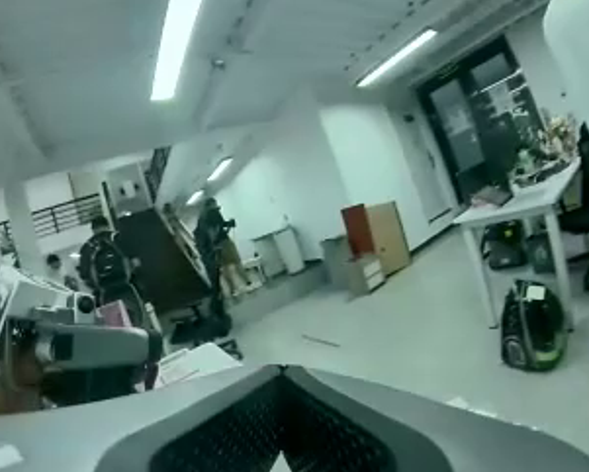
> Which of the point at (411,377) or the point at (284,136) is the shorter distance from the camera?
The point at (411,377)
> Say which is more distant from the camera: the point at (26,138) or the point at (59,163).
The point at (59,163)
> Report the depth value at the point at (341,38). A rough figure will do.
299 cm
